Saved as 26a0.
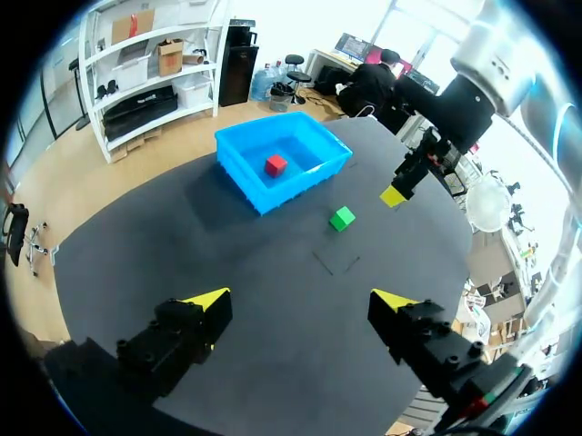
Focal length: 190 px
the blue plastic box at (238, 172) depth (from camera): 297 millimeters.
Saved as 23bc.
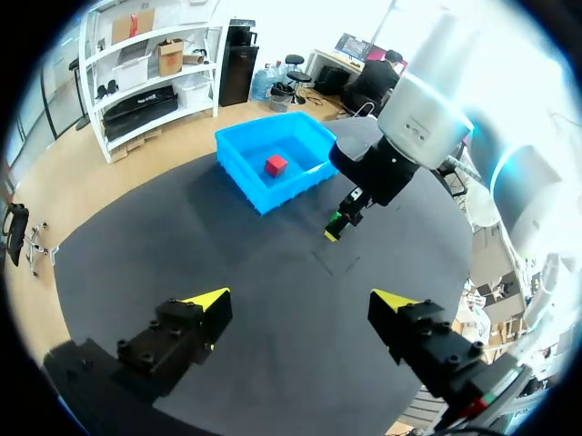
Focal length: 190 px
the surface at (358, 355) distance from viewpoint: 242 millimeters.
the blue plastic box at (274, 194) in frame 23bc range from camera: 276 millimeters.
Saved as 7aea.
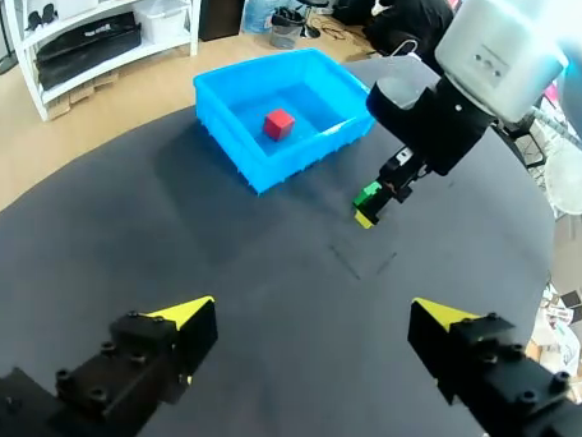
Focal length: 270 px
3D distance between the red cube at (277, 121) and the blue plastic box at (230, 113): 80 millimeters.
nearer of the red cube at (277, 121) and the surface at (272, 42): The red cube at (277, 121).
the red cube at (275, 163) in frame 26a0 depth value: 340 millimeters.
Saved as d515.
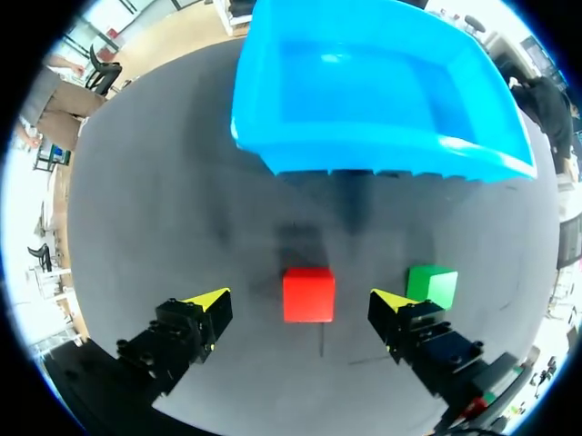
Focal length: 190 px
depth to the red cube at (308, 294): 104 millimeters.
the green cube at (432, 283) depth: 100 millimeters.
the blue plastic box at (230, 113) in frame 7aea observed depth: 275 millimeters.
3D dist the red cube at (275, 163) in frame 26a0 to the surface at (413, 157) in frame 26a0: 240 millimeters.
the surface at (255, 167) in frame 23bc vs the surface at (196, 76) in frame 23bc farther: The surface at (196, 76) in frame 23bc.
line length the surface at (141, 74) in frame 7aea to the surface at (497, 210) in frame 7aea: 1850 millimeters.
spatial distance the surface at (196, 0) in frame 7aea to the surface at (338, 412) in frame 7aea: 1902 millimeters.
